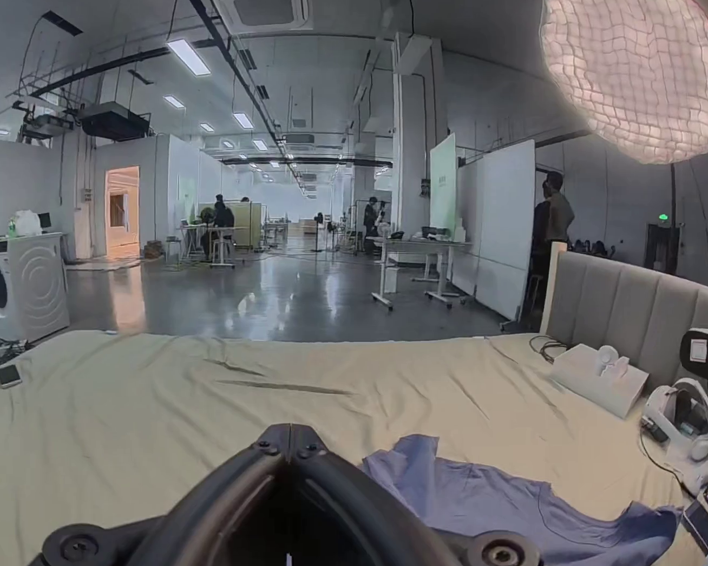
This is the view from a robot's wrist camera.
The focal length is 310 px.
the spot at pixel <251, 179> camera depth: 274.2 in
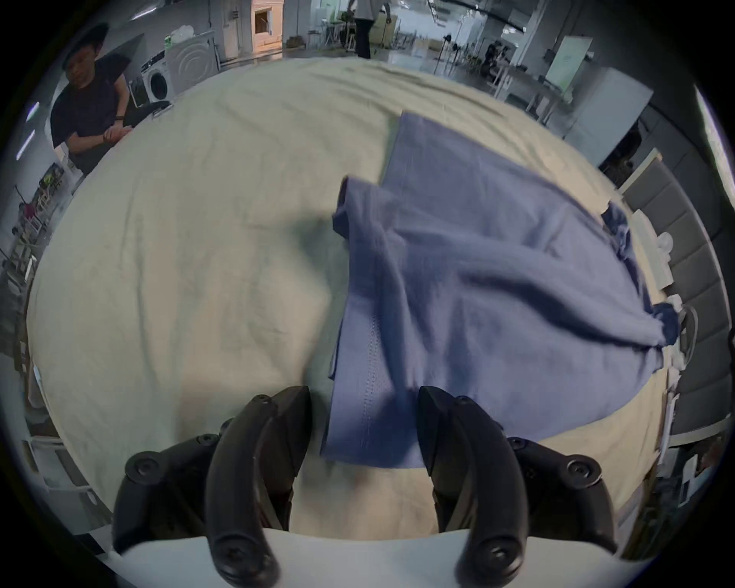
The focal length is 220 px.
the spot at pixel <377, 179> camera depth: 6.5 in
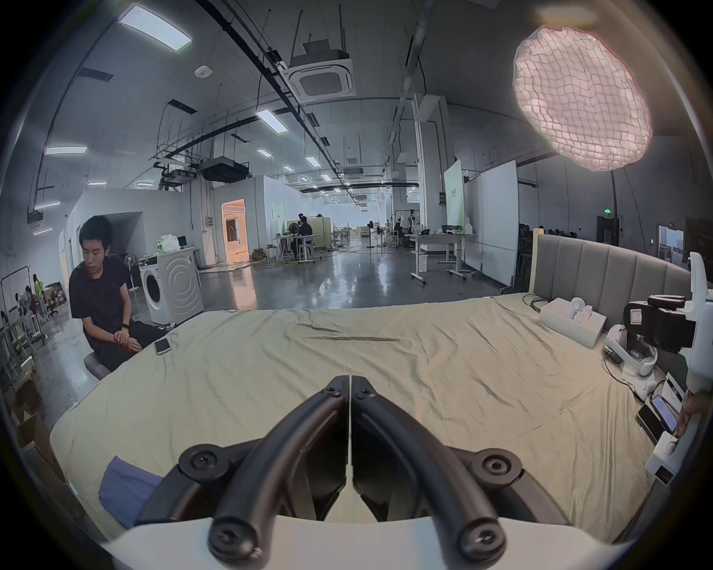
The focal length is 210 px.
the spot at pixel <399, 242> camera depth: 267.0 in
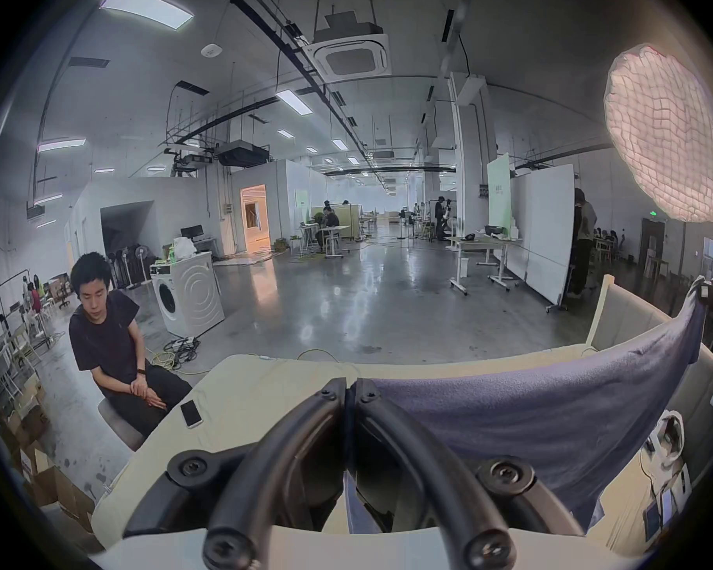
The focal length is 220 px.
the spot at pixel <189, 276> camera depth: 74.4 in
